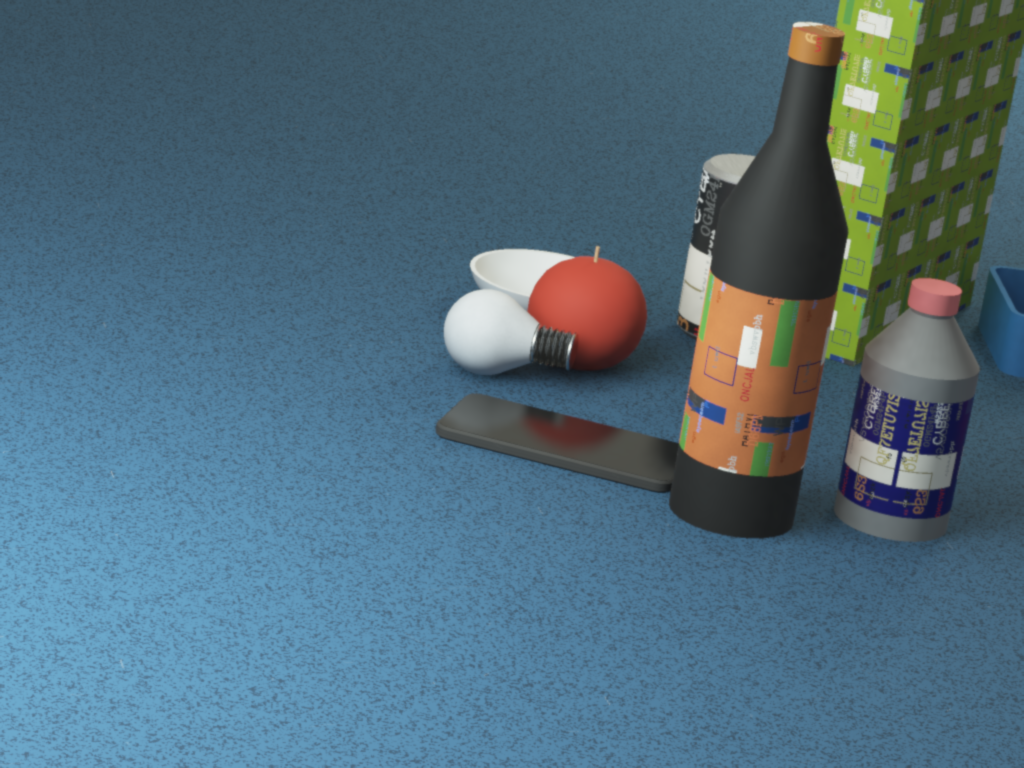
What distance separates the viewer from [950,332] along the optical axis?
198.2 centimetres

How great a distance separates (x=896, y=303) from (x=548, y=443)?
387 millimetres

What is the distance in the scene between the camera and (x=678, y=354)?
89.31 inches

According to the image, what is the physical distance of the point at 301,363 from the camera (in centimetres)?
214.3

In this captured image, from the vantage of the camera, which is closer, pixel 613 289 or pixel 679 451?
pixel 679 451

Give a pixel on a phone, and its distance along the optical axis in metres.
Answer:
(561, 441), 2.056 metres

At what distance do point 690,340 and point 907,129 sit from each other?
207mm

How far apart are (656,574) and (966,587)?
190 millimetres

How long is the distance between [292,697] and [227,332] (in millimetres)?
536

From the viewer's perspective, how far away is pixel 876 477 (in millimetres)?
1997

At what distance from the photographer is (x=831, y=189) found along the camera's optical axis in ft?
6.31

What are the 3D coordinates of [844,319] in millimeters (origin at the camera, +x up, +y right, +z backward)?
(44, 228, -2292)

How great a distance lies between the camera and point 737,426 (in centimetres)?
195.0

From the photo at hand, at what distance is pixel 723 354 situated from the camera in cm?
194.3

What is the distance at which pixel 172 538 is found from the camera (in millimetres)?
1849

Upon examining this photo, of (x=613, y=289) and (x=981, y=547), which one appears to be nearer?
(x=981, y=547)

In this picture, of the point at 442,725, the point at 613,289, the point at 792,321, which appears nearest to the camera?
the point at 442,725

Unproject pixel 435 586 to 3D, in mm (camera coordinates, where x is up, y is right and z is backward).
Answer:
(-112, -42, -1839)

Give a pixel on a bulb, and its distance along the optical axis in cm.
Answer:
[503,336], 214.2 cm
